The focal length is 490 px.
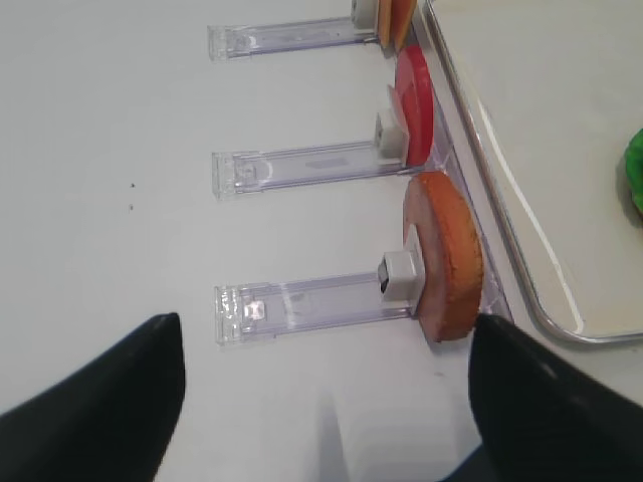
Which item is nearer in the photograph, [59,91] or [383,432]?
[383,432]

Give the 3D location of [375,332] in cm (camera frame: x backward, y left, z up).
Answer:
(-31.5, -3.4, -7.3)

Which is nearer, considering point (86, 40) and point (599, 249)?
point (599, 249)

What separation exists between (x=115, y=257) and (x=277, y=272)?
116 millimetres

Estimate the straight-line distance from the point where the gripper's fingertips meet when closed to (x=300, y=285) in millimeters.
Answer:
213

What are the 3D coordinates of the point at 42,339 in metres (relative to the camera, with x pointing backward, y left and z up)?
(-0.318, 0.179, -0.078)

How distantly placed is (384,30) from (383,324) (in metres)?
0.258

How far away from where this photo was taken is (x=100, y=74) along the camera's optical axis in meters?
0.440

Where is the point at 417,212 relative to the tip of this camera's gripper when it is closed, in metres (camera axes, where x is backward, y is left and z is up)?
(-0.157, -0.053, 0.032)

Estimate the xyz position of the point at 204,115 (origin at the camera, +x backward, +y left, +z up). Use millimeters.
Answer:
(-413, 99, 86)

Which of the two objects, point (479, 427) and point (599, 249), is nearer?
point (479, 427)

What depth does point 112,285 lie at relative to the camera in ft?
1.104

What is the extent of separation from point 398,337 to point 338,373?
44 mm

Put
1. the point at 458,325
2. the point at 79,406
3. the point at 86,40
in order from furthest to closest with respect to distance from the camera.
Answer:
the point at 86,40 > the point at 458,325 > the point at 79,406

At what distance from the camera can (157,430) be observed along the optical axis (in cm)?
10.3

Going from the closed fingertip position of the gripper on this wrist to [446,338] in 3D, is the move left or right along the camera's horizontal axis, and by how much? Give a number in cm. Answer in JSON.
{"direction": "right", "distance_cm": 6.6}

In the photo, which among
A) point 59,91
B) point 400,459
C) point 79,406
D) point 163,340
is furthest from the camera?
point 59,91

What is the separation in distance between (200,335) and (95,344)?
0.066 m

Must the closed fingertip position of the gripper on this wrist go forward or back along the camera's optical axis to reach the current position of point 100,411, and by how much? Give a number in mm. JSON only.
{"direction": "back", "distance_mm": 42}

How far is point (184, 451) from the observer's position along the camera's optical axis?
0.927ft

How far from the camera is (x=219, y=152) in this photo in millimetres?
393

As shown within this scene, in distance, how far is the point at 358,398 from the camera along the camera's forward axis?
0.295 metres

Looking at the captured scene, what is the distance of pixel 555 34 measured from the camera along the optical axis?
1.473 feet

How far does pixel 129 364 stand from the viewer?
91mm

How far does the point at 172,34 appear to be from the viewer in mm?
465

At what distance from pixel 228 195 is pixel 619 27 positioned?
381 mm

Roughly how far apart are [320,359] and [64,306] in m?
0.174
